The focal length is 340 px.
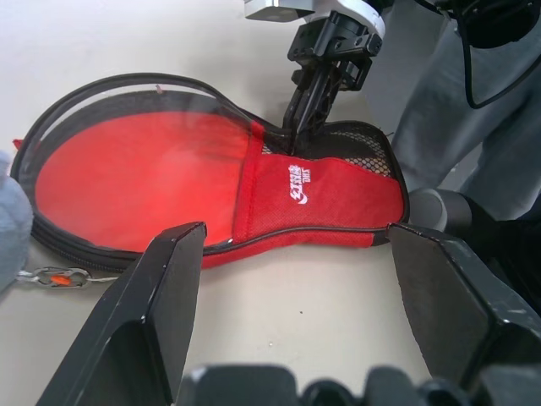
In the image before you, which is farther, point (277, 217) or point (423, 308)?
point (277, 217)

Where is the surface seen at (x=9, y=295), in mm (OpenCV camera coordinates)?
(-155, 54, 196)

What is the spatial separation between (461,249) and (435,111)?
2.151ft

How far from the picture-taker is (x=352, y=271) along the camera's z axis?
0.750 ft

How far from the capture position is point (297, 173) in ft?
0.802

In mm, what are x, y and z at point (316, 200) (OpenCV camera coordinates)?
(32, -3, 233)

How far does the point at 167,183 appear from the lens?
0.813 ft

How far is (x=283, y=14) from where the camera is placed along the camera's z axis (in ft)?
0.855

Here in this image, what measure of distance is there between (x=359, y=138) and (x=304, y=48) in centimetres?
8.4

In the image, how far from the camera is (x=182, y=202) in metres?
0.238

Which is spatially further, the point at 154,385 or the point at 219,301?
the point at 219,301

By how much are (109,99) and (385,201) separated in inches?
9.33

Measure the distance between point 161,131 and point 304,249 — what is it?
15.2 centimetres

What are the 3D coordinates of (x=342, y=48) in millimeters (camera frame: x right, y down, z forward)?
(53, -115, 242)

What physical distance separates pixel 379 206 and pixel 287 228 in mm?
70

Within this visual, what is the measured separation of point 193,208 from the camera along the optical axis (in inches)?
9.25

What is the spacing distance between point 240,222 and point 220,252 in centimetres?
2.4

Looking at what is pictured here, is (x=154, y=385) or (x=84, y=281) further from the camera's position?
(x=84, y=281)

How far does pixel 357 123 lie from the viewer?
0.940 ft

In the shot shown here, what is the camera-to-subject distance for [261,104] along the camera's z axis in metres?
0.332

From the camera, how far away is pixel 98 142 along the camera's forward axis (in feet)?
0.835
